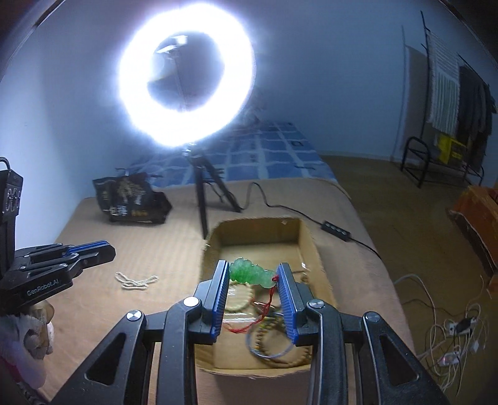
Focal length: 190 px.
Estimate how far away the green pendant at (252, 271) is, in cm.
12.1
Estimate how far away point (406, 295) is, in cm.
53.3
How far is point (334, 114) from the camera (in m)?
1.389
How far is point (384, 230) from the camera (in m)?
0.849
